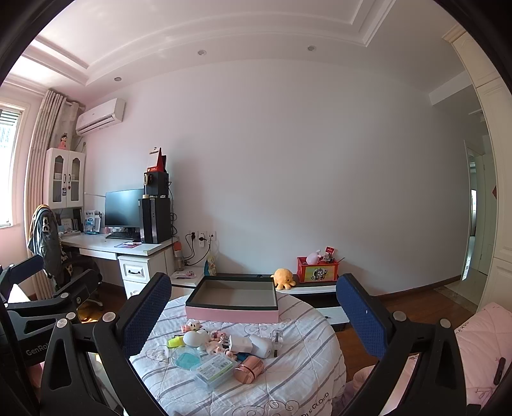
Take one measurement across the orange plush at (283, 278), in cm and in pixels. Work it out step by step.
Actual size: about 17.6 cm
Edges: (278, 268), (288, 289)
Size in the image = sqrt((288 - 278)^2 + (289 - 268)^2) = 23 px
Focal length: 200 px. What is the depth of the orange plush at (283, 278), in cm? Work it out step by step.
Distance = focal length * actual size / size in the image = 200 * 17.6 / 23 = 153.0 cm
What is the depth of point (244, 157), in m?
1.688
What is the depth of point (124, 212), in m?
1.618
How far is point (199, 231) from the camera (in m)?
1.749
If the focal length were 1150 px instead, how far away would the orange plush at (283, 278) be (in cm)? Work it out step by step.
Distance = focal length * actual size / size in the image = 1150 * 17.6 / 23 = 880.0 cm
